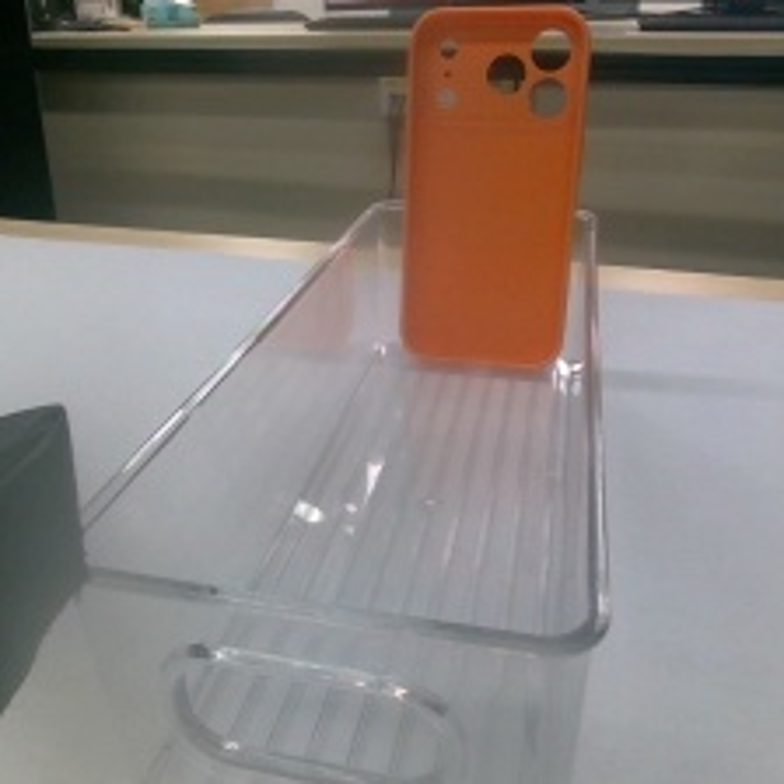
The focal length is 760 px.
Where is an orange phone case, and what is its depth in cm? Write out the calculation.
Pixel: (498, 82)
Edges: (488, 361), (502, 8)
Size in the image = √((502 - 488)² + (361 - 8)²) = 353 px
Real size ≈ 15.0 cm
Depth = focal length · real size / size in the image = 760 · 15.0 / 353 = 32.3 cm
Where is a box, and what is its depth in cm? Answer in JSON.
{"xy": [376, 652], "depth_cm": 12.3}
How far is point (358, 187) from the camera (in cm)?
158.1
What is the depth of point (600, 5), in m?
1.613
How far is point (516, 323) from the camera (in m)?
0.346
